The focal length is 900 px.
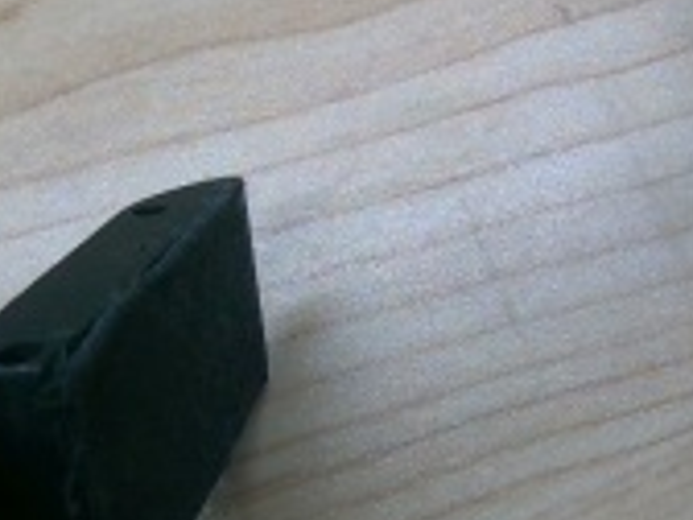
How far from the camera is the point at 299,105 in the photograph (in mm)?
119

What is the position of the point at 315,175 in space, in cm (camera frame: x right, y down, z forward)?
(-0.3, -1.0, 11.4)

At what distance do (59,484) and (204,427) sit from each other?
0.67 inches

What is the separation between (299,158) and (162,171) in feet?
0.055

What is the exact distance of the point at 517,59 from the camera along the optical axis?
0.380 ft

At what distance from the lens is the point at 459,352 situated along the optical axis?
101 millimetres

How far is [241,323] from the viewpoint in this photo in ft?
0.295

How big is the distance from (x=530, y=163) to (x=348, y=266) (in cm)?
2.5

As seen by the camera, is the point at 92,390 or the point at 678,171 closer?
the point at 92,390

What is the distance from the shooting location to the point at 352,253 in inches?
4.28

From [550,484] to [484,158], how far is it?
0.041 metres

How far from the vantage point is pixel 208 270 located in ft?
0.276

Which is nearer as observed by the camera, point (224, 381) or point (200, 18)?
point (224, 381)

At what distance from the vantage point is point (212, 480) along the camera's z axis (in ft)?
0.300

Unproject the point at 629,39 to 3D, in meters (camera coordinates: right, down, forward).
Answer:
(0.037, -0.029, 0.114)

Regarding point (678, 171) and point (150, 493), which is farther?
point (678, 171)

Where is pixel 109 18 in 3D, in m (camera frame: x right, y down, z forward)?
(-0.031, -0.033, 0.130)

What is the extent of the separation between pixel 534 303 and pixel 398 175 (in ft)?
0.078

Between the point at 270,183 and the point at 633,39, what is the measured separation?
51 mm

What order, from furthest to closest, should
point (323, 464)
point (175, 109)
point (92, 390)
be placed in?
point (175, 109), point (323, 464), point (92, 390)

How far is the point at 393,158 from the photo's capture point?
0.113 m

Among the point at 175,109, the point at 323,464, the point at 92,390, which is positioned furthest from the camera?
the point at 175,109

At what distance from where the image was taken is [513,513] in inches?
3.65
